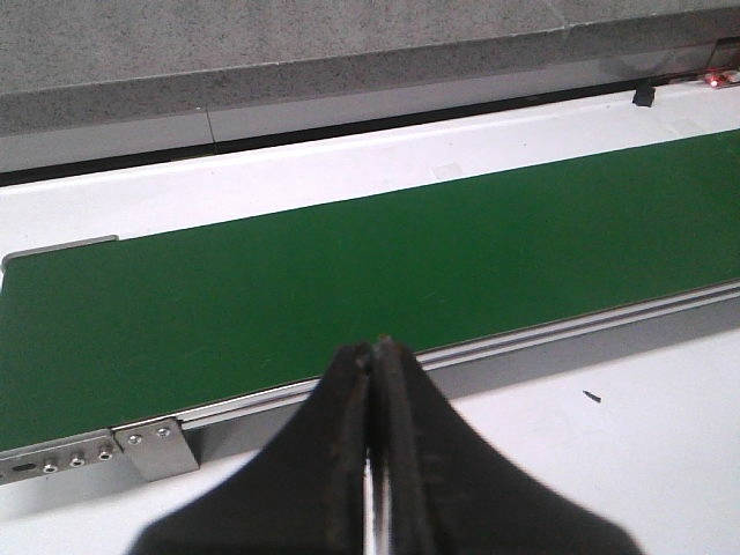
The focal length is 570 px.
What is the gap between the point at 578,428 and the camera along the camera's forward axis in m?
0.398

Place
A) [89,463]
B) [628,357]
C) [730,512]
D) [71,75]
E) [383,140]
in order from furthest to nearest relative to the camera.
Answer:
[383,140]
[71,75]
[628,357]
[730,512]
[89,463]

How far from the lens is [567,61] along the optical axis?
2.015 feet

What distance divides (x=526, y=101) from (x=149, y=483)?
536 mm

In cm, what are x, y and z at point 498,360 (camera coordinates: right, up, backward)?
(9.7, -8.1, -43.4)

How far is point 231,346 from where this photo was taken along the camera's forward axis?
35.6 centimetres

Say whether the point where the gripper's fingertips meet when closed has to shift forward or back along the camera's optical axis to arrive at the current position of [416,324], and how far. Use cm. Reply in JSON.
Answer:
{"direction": "forward", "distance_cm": 25.2}

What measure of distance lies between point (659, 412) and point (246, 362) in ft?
0.949

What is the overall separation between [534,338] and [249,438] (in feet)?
0.668

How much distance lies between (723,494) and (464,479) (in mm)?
393

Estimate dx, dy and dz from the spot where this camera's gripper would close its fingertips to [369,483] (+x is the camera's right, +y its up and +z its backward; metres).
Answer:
(0.000, -0.018, -0.010)

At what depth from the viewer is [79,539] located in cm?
34.5

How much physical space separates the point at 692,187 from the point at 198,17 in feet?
1.597

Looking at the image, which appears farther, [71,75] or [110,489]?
[71,75]

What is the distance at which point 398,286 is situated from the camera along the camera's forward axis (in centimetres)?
39.0

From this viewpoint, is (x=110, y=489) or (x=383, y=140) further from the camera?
(x=383, y=140)

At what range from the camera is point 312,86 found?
0.555 m

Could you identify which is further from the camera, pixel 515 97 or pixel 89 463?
pixel 515 97

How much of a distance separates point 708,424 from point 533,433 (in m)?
0.122

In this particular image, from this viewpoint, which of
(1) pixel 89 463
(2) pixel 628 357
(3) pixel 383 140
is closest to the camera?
(1) pixel 89 463

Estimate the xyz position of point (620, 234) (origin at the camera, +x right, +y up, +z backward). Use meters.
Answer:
(0.184, 0.015, -0.423)

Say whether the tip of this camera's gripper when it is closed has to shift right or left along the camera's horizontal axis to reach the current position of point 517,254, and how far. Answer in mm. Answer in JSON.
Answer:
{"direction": "right", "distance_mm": 106}

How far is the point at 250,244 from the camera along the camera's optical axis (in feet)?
1.361

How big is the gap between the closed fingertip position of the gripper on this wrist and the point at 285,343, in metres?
0.248

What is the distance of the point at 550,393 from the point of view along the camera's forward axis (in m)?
0.416

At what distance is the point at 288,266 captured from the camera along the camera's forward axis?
40.1 centimetres

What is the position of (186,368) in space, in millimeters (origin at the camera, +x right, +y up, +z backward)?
(-111, -69, -344)
